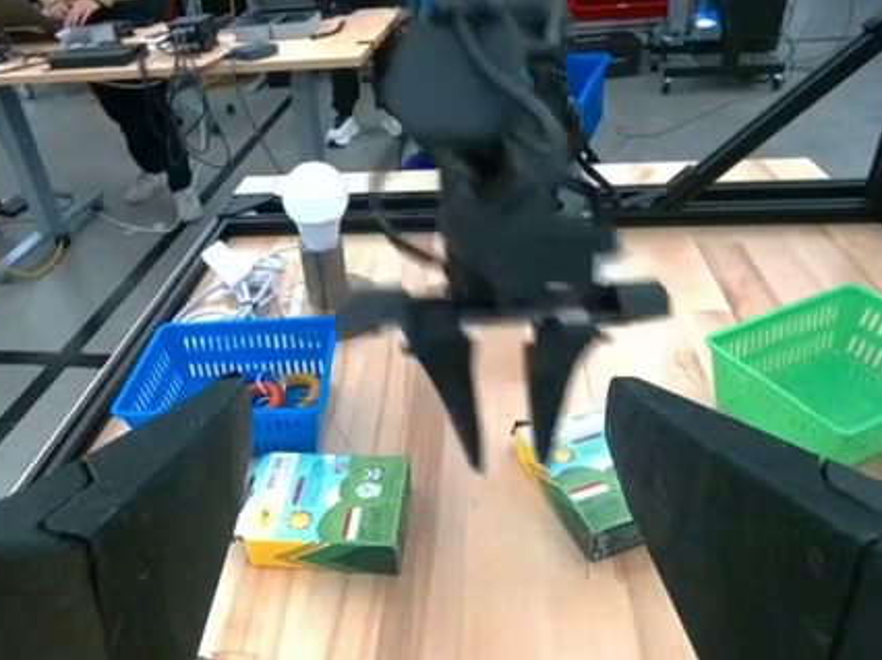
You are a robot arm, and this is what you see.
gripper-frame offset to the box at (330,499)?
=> left: 1.5 inches; down: 8.3 inches; forward: 10.2 inches
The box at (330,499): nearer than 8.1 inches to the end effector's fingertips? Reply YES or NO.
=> NO
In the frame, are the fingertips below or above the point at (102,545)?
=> above
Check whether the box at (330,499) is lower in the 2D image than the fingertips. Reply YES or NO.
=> YES
